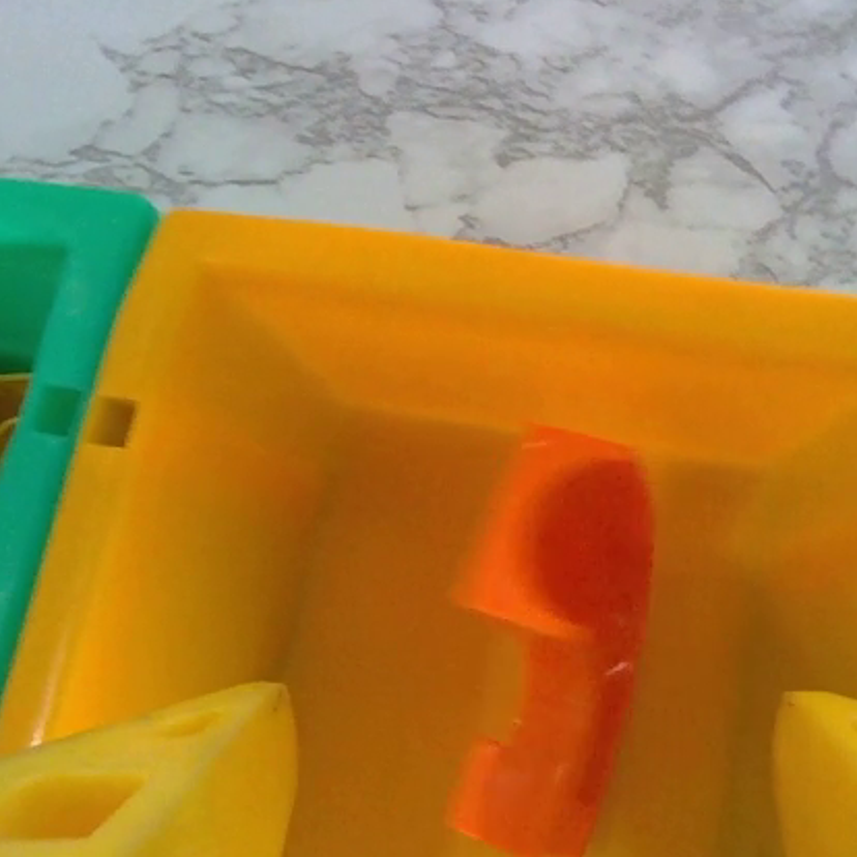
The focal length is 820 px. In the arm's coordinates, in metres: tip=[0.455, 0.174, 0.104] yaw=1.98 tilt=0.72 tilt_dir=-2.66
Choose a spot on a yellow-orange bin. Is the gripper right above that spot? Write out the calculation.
Yellow-orange bin: at (220, 493)
Where the gripper would land: (555, 705)
Offset right in the picture ≈ -0.054 m
Offset up in the picture ≈ 0.034 m
Picture right, in the arm's axes = (cos(yaw), sin(yaw)) = (cos(1.98), sin(1.98)) = (-0.398, 0.917)
Picture up, in the arm's axes = (-sin(yaw), cos(yaw)) = (-0.917, -0.398)
Move = offset right × picture right + offset up × picture up = -0.054 × (-0.398, 0.917) + 0.034 × (-0.917, -0.398) = (-0.010, -0.063) m
Goal = tip + move = (0.455, 0.174) + (-0.010, -0.063) = (0.445, 0.111) m
Distance to move = √((-0.010)² + (-0.063)²) = 0.064 m
Lined up (within 0.02 m)? 0.064 ≥ 0.02, so no
